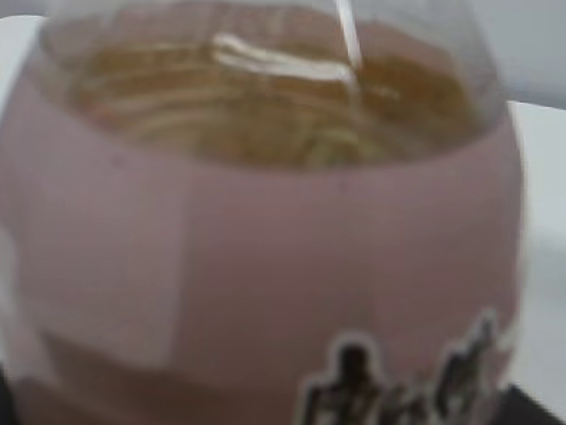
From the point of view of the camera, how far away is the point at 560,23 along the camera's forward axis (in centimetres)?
45.4

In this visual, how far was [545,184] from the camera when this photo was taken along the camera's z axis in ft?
1.265

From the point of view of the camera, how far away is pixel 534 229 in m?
0.348

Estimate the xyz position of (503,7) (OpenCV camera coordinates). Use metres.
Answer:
(0.141, -0.132, 0.463)

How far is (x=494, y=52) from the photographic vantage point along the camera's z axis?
1.567ft

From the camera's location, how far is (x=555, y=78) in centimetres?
47.1

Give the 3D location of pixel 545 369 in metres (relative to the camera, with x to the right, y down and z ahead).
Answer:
(0.093, 0.055, 0.271)

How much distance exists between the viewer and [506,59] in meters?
0.478

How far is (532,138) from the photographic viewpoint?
0.432 m

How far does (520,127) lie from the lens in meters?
0.443

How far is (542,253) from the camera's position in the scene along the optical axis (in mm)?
332
